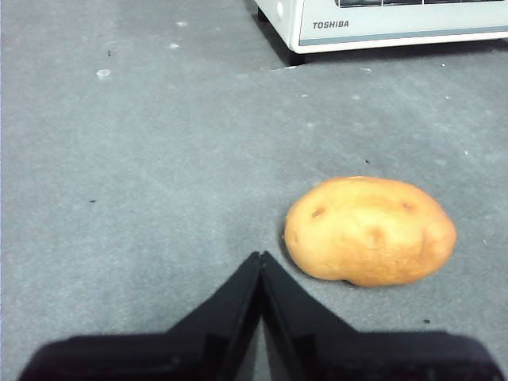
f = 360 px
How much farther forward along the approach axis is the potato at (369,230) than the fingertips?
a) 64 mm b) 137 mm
a) 64 mm
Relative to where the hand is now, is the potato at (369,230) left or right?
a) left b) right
b) right
